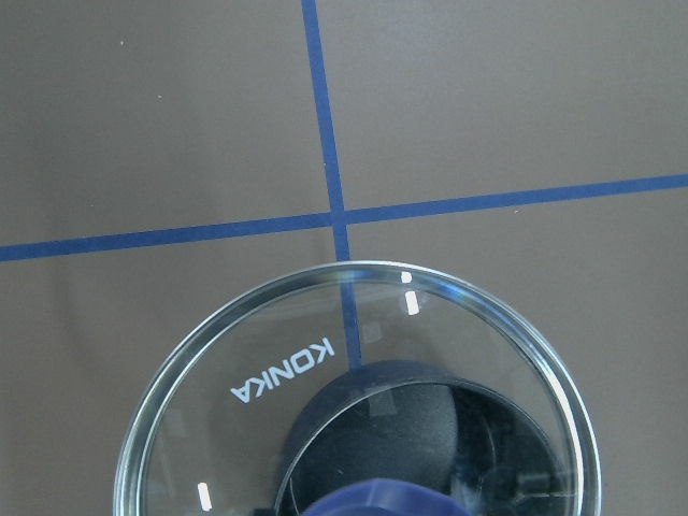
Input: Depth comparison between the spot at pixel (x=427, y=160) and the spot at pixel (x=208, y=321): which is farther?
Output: spot at pixel (x=427, y=160)
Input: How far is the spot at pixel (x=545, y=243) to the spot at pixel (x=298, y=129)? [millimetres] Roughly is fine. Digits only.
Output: 203
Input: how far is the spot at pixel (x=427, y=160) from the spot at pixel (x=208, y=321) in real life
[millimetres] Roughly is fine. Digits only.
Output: 218
